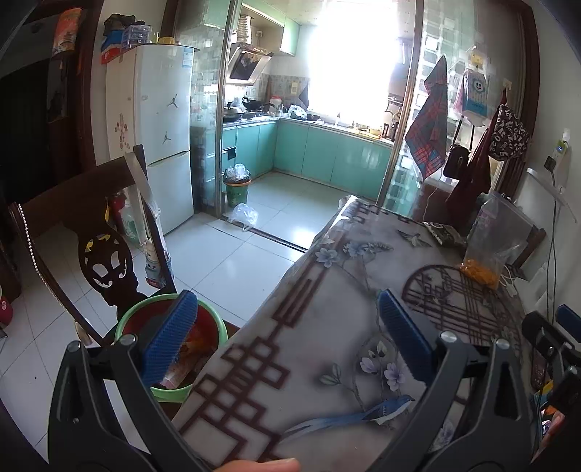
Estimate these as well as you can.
The camera sees the spot at (x=300, y=98) at a depth of 2913 millimeters.
From the viewpoint of this photo, the bin @ (x=214, y=326) is 423 millimeters away.
From the viewpoint of this photo, the spot at (x=247, y=317) is 1150 millimeters away.
The spot at (x=287, y=157) sits 2913 millimeters from the camera.
Of the spot at (x=106, y=253) and the spot at (x=220, y=55), the more distant from the viewpoint is the spot at (x=220, y=55).
The range from the camera to the spot at (x=190, y=59) is 1137 millimeters.
The estimated depth of the spot at (x=159, y=118) from the camera is 1177 millimeters.
